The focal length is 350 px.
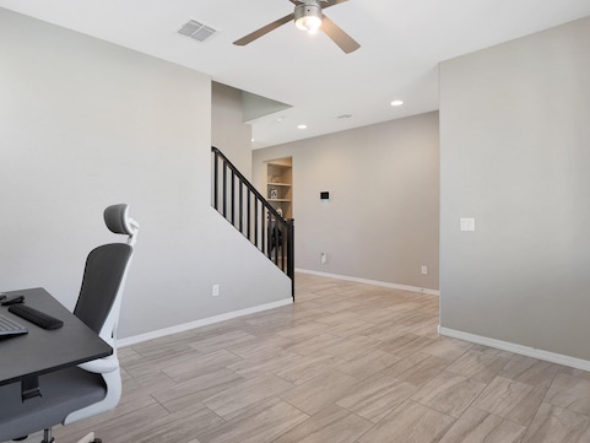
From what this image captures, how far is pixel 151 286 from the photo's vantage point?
3.32m

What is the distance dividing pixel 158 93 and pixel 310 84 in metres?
1.75

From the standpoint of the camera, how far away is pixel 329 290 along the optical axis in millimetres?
5627

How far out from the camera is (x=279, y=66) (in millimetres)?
3563

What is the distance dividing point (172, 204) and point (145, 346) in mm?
1366

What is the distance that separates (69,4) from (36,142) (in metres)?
1.09

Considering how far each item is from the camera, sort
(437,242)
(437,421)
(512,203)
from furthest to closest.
(437,242) → (512,203) → (437,421)

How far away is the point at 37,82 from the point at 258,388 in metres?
2.91

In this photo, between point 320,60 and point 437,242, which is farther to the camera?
point 437,242

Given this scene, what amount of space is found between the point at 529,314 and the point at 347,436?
2.12 m

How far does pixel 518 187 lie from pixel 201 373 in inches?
122

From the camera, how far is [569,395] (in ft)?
8.20

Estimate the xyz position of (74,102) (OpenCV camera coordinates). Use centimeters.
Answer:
(-189, -102, 280)

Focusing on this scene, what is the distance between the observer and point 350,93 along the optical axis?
14.5ft

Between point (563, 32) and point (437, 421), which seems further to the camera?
point (563, 32)

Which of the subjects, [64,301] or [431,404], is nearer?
[431,404]

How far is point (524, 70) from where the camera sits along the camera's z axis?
3096mm

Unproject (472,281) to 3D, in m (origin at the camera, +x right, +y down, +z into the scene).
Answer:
(1.68, 0.57, 3.45)

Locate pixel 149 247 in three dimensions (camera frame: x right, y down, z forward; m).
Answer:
(-1.42, 0.25, 3.30)

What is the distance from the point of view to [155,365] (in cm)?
277

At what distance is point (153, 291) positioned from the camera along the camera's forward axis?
3.35 meters

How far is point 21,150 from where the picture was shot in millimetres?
2558

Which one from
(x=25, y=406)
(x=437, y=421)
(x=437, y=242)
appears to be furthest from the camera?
(x=437, y=242)
